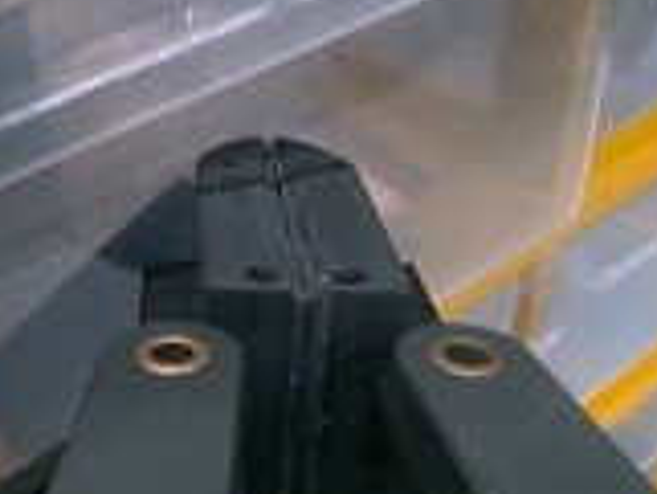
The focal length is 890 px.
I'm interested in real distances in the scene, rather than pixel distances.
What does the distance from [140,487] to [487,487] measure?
23mm

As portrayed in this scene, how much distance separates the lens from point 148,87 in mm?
85

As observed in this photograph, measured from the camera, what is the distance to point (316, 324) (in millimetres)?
84

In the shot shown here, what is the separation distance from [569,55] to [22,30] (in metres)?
0.107

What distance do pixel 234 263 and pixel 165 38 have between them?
2.3cm

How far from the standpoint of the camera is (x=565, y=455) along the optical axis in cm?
6.7

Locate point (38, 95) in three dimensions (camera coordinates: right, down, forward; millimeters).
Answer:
(-26, -14, 77)

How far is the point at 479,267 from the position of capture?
17.1 centimetres

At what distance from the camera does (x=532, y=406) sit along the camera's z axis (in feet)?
0.237

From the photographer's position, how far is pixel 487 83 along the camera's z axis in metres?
0.142

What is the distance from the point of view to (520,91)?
0.151 m

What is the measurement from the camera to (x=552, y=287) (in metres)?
0.193

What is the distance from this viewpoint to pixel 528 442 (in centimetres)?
6.8

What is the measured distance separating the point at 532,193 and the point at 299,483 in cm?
9.6

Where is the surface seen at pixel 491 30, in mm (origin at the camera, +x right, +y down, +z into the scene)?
(24, -33, 137)

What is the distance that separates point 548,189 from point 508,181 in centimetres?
1.3

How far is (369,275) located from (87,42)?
0.034 metres

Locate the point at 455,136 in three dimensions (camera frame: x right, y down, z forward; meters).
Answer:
(0.019, -0.018, 0.144)
